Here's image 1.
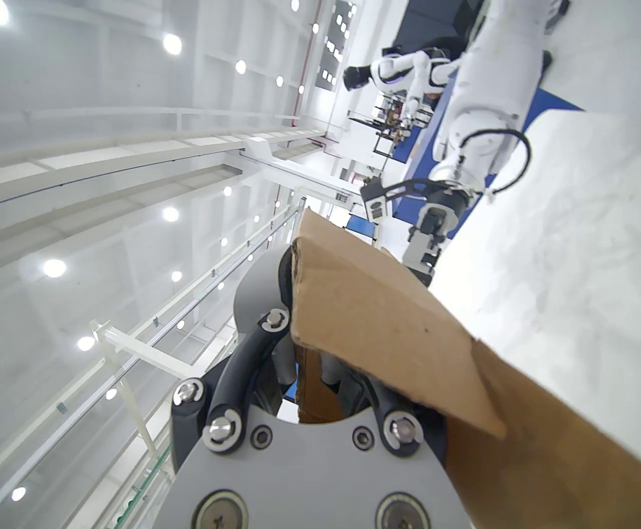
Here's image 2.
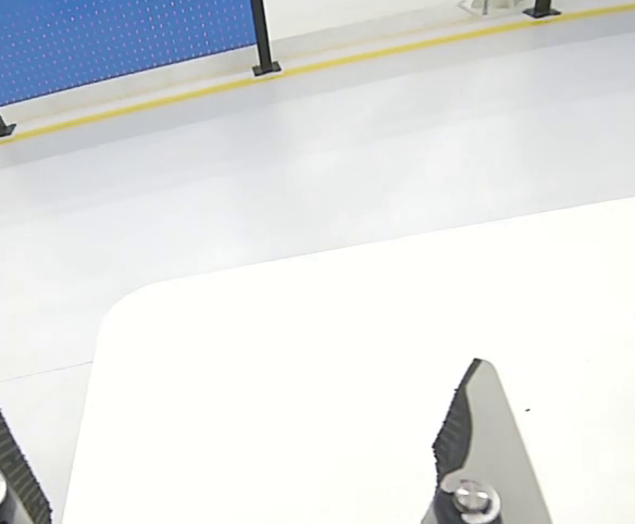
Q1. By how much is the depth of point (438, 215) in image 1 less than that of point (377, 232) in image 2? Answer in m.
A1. 1.34 m

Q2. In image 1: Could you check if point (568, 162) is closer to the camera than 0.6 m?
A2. Yes

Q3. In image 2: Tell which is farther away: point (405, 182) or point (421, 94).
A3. Point (421, 94)

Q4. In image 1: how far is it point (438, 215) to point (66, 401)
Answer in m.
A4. Approx. 4.93 m

